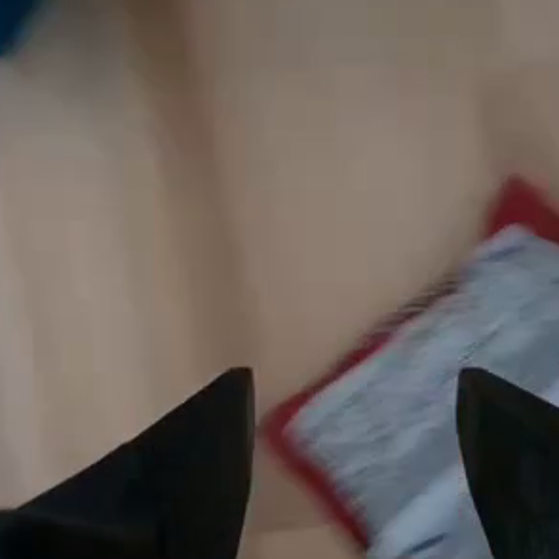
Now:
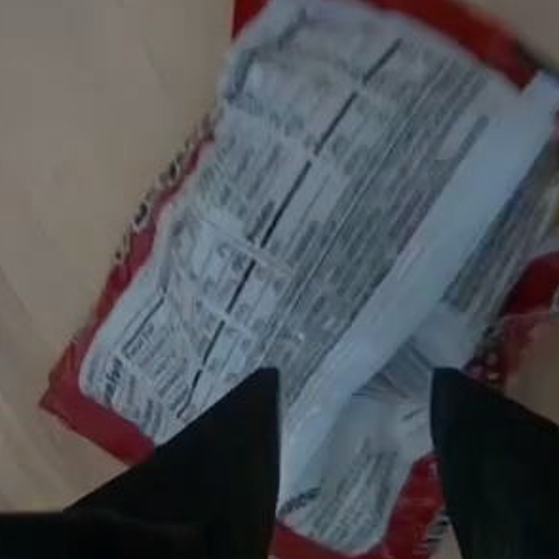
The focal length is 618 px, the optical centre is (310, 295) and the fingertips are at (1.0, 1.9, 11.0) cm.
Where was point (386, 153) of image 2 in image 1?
out of view
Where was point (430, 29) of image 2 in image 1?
out of view
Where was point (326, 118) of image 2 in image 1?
[526, 299]
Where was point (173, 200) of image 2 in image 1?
[413, 320]
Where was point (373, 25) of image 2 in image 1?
out of view
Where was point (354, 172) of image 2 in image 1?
[538, 330]
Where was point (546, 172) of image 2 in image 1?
out of view
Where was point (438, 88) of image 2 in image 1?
out of view
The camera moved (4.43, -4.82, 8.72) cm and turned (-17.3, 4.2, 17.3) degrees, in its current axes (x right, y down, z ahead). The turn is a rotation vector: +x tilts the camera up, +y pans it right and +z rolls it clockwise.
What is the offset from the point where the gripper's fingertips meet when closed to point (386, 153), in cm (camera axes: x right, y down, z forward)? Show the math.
In image 1: out of view, so can't triangulate
Estimated depth ≈ 11.7 cm
Right of the camera = (x − centre x) × depth ÷ focal length = (386 − 310) × 11.7 ÷ 618 = 1.4 cm
Down from the camera = (y − centre y) × depth ÷ focal length = (153 − 295) × 11.7 ÷ 618 = -2.7 cm
Offset = (right, down, depth) − fingertips = (1.4, -2.7, 11.7) − (1.0, 1.9, 11.0) = (0.4, -4.6, 0.7) cm
Would the fingertips close on that exact spot? no
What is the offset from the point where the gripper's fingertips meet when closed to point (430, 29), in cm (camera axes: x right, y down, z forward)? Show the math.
In image 1: out of view, so can't triangulate
Estimated depth ≈ 12.3 cm
Right of the camera = (x − centre x) × depth ÷ focal length = (430 − 310) × 12.3 ÷ 618 = 2.4 cm
Down from the camera = (y − centre y) × depth ÷ focal length = (29 − 295) × 12.3 ÷ 618 = -5.3 cm
Offset = (right, down, depth) − fingertips = (2.4, -5.3, 12.3) − (1.0, 1.9, 11.0) = (1.4, -7.2, 1.3) cm
Would the fingertips close on that exact spot? no
